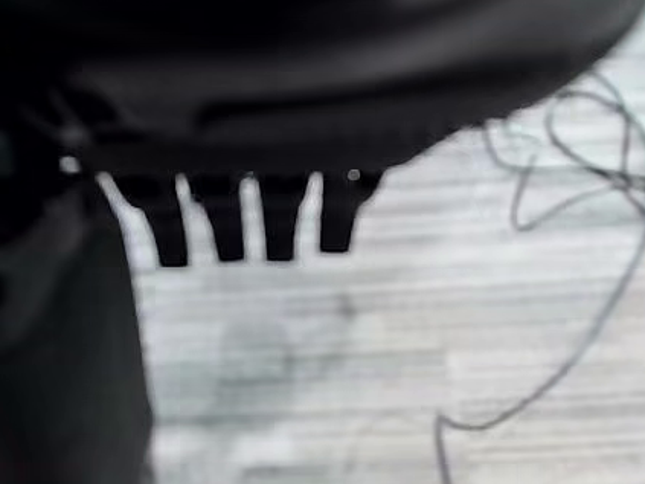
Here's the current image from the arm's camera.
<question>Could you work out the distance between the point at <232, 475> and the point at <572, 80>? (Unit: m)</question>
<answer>Approx. 0.557 metres</answer>
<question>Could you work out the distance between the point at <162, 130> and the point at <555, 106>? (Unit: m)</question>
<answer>Approx. 0.831 metres</answer>
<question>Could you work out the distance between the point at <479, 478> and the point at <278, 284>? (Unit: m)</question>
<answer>Approx. 0.330 metres</answer>
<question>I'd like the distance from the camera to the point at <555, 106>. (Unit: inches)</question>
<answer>Approx. 30.3 inches</answer>
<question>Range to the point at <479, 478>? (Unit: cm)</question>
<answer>Approx. 52.7 centimetres</answer>
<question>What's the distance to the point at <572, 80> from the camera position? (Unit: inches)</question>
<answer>Approx. 2.6 inches</answer>
